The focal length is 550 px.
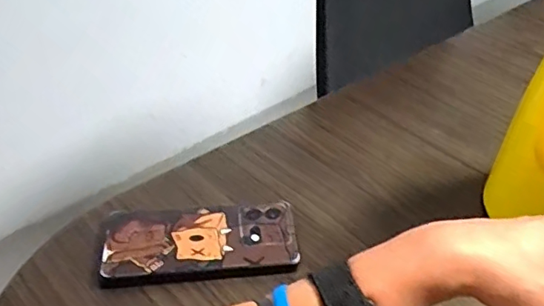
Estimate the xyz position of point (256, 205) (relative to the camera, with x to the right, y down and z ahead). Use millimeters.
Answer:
(-14, 49, 511)

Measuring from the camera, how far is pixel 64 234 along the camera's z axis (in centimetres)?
47.3

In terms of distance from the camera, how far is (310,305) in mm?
297

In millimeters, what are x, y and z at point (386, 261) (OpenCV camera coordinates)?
(64, 61, 300)

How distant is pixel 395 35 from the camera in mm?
853

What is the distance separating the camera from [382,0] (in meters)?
0.800

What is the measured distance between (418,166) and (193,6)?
1133 millimetres

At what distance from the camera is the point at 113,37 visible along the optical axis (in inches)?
56.07

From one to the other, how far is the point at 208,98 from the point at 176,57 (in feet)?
0.692

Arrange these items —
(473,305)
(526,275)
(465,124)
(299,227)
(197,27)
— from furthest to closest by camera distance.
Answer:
(197,27) > (465,124) > (299,227) > (473,305) > (526,275)

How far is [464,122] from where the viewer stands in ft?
2.108

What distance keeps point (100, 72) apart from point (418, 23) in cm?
91.2

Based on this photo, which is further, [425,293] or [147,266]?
[147,266]

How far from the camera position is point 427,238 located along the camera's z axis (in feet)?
0.993

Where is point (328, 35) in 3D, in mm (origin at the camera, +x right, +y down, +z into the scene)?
(77, -157, 734)

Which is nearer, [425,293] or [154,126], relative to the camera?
[425,293]

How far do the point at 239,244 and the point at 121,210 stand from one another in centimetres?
11.2

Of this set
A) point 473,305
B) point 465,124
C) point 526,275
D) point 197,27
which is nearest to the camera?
point 526,275

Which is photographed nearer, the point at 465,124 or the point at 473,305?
the point at 473,305

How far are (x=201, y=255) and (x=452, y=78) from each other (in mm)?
460

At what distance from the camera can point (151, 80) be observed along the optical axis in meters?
1.630

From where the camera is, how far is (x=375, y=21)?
31.56 inches
